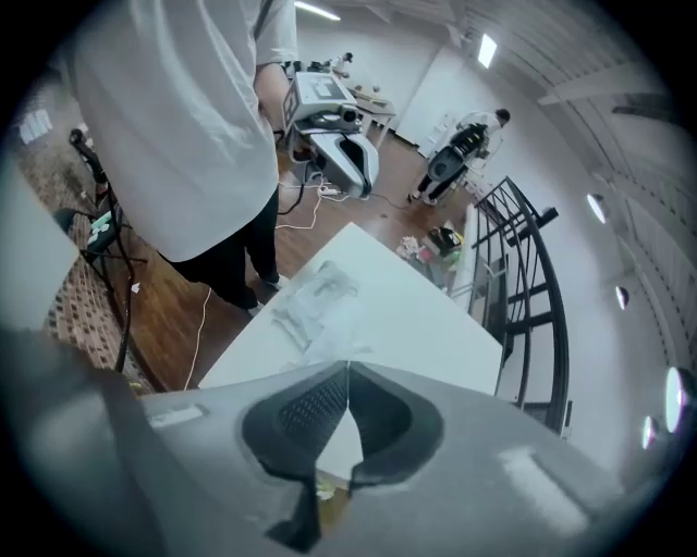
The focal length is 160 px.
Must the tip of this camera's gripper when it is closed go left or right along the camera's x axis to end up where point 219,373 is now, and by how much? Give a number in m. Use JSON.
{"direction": "left", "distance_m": 0.267}

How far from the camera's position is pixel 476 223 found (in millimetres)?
2266

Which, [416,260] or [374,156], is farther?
[416,260]

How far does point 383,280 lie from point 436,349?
260 millimetres

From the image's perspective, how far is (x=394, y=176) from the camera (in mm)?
2285

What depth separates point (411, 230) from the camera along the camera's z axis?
1855mm

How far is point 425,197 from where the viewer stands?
7.301ft

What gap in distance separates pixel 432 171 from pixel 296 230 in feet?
5.722

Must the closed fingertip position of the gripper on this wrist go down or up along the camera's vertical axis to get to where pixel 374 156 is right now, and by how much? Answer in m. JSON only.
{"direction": "up", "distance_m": 0.229}

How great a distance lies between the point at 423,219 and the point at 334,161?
2209mm

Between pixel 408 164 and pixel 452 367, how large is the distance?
11.333 feet

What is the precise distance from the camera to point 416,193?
2149 millimetres

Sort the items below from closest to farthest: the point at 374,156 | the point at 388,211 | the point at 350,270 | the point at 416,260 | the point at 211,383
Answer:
1. the point at 374,156
2. the point at 211,383
3. the point at 350,270
4. the point at 416,260
5. the point at 388,211

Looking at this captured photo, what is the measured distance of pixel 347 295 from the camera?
0.368 m

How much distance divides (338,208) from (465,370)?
167.7cm

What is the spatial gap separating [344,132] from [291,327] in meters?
0.370

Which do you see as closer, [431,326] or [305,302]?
[305,302]

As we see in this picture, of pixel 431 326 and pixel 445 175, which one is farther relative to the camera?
pixel 445 175

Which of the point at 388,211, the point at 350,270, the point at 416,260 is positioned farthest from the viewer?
the point at 388,211

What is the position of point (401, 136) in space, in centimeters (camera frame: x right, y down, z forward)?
(131.4, -365.4, 332.5)

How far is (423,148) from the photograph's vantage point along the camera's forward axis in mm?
3230

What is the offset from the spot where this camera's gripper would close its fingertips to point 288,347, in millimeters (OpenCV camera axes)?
(-127, 96, 222)

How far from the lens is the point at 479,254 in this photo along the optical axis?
5.984ft

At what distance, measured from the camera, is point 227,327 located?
0.956 metres

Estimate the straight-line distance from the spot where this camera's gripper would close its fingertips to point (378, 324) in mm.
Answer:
320

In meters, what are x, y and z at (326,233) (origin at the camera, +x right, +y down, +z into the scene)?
(-0.219, -0.421, 1.474)

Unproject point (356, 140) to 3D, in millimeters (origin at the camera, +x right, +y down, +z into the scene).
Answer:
(10, -197, 194)
